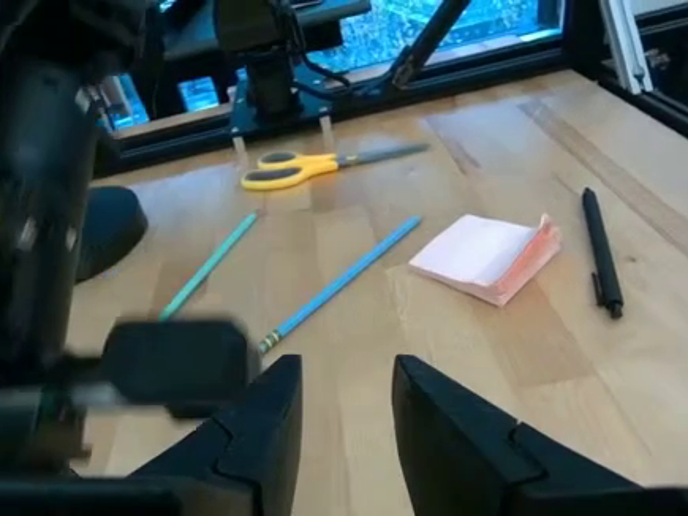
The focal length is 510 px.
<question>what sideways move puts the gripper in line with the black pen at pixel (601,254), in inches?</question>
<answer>right: 7.4 in</answer>
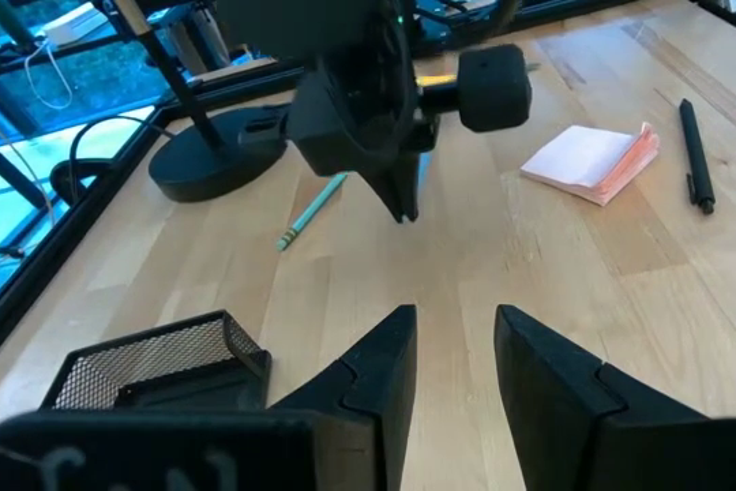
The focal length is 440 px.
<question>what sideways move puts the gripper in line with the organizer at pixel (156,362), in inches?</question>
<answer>left: 7.1 in</answer>
